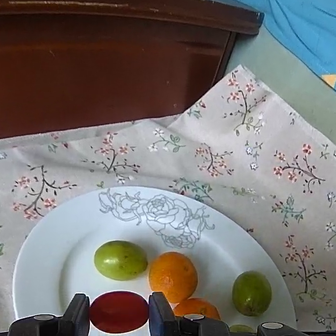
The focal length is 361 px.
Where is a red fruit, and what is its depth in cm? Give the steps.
Position in the image: (119, 311)
Edge pixels: (119, 290), (119, 333)
Apparent size = 333 - 290 = 43 px
Actual size ≈ 1.8 cm
Depth = focal length × actual size / apparent size = 361 × 1.8 / 43 = 15.1 cm
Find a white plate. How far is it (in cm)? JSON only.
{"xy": [44, 266], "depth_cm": 23.2}
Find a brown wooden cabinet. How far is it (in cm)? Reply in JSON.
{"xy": [4, 74], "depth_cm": 27.1}
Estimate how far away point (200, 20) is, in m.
0.309
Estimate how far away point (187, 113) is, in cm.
40.7
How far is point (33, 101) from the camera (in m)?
0.306
